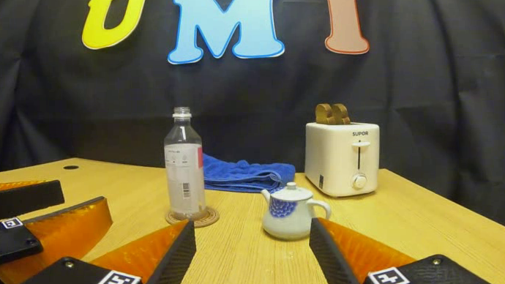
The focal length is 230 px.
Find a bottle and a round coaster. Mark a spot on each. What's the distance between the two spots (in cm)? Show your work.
Bottle: pixel (181, 142), depth ~ 32.8 cm
Round coaster: pixel (210, 217), depth ~ 34.2 cm
Difference across the image ~ 14.4 cm
Depth difference = 34.2 - 32.8 = 1.4 cm
Straight-line distance = sqrt(difference across the image**2 + depth difference**2) = sqrt(14.4**2 + 1.4**2) = 14.5 cm
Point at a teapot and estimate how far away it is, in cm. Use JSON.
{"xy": [288, 215], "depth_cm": 27.9}
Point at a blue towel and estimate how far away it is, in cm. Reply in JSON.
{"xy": [239, 177], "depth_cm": 52.6}
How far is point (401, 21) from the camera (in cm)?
60.8
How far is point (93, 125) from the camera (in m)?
0.69
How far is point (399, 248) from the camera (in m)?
0.21
